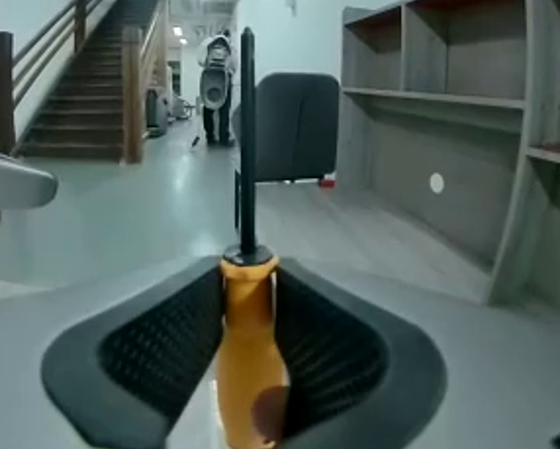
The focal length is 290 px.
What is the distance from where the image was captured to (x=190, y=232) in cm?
156.2

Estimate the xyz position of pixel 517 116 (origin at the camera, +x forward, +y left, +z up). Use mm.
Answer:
(444, -445, 161)

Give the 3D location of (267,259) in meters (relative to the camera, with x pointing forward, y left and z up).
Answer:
(0.111, 0.005, -0.013)

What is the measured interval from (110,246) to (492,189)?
150.2 cm

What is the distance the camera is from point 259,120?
95.2 centimetres

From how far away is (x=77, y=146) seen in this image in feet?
8.27

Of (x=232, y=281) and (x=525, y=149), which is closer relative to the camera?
(x=232, y=281)

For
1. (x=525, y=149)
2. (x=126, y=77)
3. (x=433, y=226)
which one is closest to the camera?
(x=525, y=149)

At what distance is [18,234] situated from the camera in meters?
1.29

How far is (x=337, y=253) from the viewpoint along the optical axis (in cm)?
64.4

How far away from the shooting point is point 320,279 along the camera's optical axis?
96mm

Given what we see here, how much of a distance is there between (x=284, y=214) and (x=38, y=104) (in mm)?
3611

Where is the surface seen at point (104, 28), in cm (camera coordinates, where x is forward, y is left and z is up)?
(352.6, 289.4, 298.6)

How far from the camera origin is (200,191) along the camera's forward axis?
2.09 meters

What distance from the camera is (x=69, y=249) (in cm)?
127.0

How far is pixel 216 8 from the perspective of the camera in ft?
11.30

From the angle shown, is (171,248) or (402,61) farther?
(171,248)

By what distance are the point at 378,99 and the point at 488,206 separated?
0.47 meters

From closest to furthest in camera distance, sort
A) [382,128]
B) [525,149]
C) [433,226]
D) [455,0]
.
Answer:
[525,149]
[455,0]
[433,226]
[382,128]

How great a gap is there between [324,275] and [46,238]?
1.71 meters

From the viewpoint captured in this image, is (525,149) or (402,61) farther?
(402,61)

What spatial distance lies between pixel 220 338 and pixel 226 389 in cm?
2.7

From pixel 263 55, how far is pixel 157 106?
5.990ft
